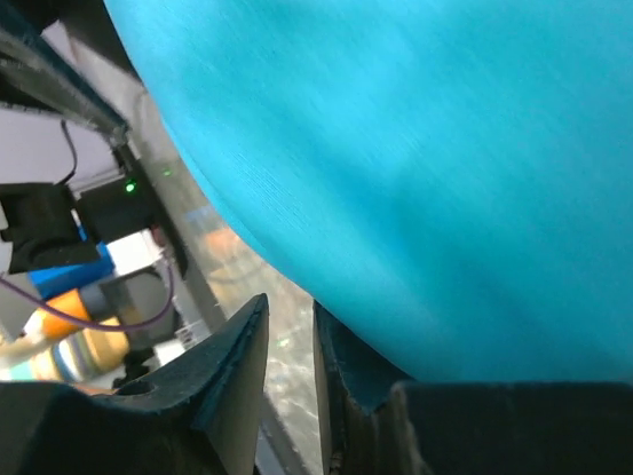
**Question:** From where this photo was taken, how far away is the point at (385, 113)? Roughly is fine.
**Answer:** 4 inches

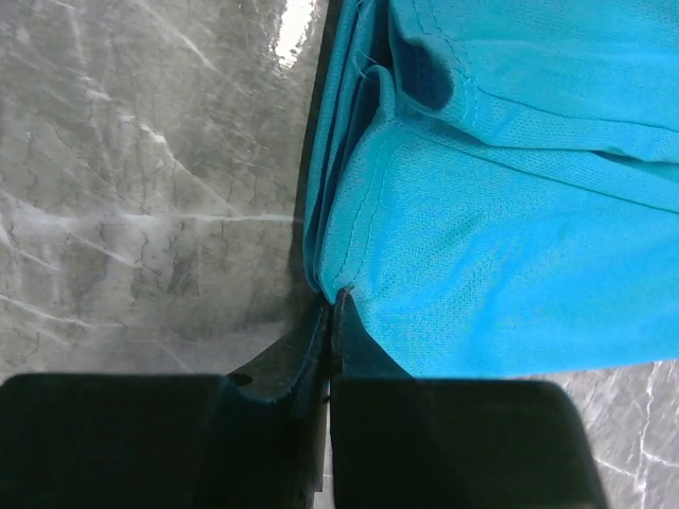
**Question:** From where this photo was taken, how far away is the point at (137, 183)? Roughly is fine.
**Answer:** 5 inches

